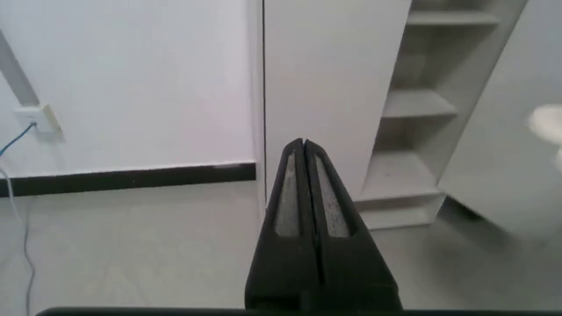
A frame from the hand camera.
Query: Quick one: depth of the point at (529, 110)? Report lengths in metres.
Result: 0.475 metres.
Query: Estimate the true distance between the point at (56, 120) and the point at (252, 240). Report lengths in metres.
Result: 0.549 metres.
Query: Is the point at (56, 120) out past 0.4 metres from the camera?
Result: Yes.
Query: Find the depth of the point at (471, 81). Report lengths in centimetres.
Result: 56.9 centimetres.
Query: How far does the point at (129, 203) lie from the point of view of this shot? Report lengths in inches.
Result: 30.5 inches.
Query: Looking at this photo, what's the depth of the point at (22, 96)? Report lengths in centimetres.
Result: 62.4 centimetres.
